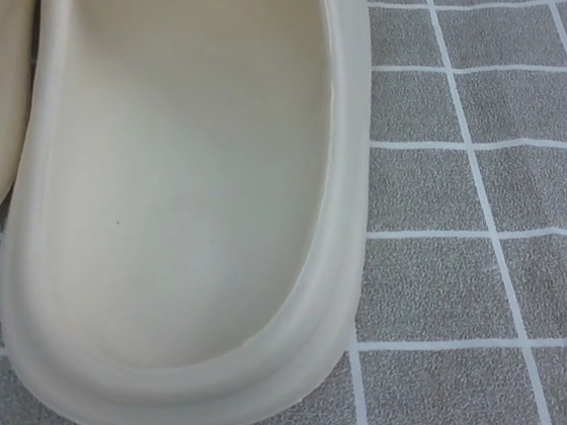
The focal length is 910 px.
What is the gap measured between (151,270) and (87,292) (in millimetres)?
17

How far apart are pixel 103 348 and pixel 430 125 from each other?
0.144 metres

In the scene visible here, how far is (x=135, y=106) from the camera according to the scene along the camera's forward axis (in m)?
0.273

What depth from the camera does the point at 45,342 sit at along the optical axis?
8.10 inches

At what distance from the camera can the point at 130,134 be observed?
26.5 cm

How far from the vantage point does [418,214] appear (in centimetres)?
28.0

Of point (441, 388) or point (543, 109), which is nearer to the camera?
point (441, 388)

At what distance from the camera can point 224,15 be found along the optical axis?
307 millimetres

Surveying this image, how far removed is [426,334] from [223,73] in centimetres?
10.5

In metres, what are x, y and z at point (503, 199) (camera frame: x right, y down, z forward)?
(0.069, -0.004, 0.287)

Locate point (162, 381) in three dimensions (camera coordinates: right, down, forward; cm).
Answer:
(-2.6, 3.7, 20.2)

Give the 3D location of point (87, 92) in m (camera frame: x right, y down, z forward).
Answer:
(-0.057, -0.035, 0.266)

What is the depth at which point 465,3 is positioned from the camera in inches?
14.12

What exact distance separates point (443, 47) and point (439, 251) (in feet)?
0.330

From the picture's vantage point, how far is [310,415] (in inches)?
9.04

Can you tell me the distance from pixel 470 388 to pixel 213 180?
9.0cm

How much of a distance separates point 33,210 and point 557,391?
14.2cm

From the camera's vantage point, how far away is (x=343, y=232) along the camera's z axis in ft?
0.764

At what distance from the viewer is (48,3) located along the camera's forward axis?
26.4 centimetres
